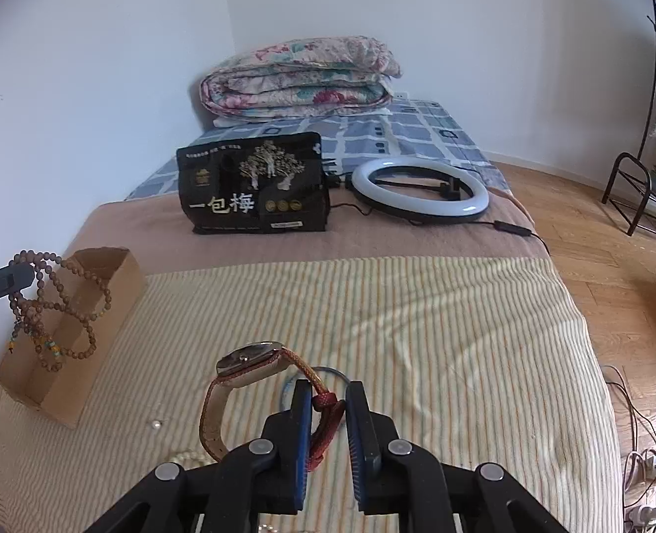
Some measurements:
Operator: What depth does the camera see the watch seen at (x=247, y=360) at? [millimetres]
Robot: approx. 120 millimetres
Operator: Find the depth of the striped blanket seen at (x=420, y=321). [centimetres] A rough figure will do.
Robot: approx. 32 centimetres
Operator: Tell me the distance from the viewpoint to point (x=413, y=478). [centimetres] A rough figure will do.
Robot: approx. 6 centimetres
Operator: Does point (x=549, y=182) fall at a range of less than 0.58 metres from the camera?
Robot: no
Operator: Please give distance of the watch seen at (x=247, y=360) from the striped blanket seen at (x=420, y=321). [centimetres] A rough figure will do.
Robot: approx. 24 centimetres
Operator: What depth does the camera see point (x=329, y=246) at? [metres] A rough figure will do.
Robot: approx. 0.43 metres
